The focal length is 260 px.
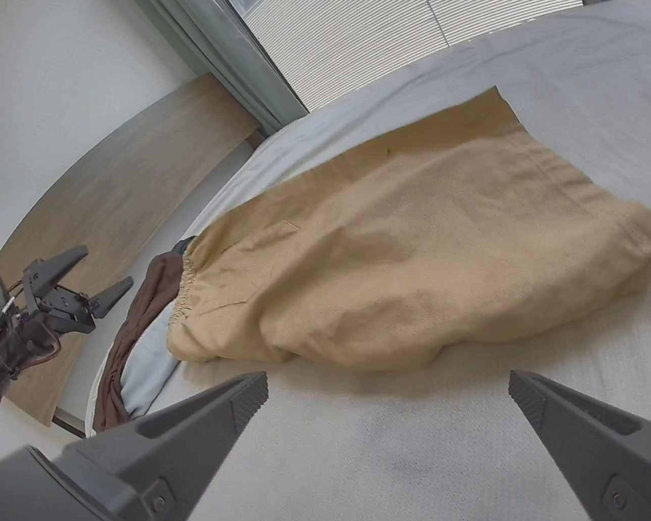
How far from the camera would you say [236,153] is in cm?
121.1

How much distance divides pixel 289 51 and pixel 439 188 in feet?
4.118

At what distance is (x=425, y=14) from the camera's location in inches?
27.20

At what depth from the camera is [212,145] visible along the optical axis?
43.25 inches

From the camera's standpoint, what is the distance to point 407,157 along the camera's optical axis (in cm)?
24.2

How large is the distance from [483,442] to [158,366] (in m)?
0.437

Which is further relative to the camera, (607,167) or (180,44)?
(180,44)

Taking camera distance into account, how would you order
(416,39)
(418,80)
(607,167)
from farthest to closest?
(416,39), (418,80), (607,167)

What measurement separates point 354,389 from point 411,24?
46.65 inches

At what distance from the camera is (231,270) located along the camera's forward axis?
0.338 meters

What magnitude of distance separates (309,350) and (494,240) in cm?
13.2

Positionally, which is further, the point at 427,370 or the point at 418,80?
the point at 418,80

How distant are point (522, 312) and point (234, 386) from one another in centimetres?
12.1

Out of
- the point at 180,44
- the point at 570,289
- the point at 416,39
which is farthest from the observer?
the point at 180,44

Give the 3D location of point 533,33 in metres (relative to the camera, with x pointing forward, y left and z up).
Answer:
(0.357, -0.466, 0.551)

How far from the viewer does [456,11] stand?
2.081 ft

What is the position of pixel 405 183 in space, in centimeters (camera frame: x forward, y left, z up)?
(19.6, -6.2, 6.2)

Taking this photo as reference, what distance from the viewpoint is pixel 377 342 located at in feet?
0.444

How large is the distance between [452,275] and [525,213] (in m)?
0.069

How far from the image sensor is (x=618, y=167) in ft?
0.341

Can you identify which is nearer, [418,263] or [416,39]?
[418,263]

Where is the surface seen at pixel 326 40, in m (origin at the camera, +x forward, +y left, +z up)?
(0.918, 0.044, 0.934)

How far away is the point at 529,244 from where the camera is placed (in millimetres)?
114
